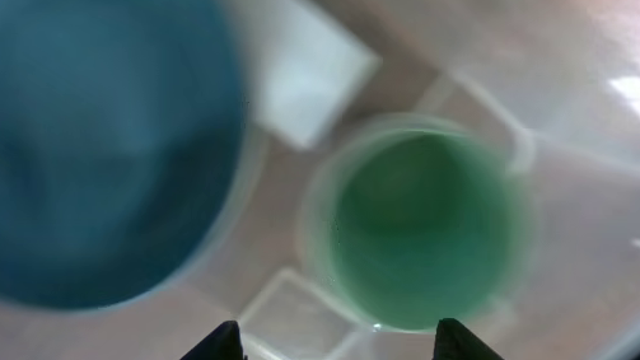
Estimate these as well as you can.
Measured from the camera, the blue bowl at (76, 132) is 9.9 inches away.
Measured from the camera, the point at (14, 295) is 8.5 inches away.
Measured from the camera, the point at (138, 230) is 9.8 inches away.
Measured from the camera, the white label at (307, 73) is 9.9 inches away.
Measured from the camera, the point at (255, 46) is 9.8 inches away.
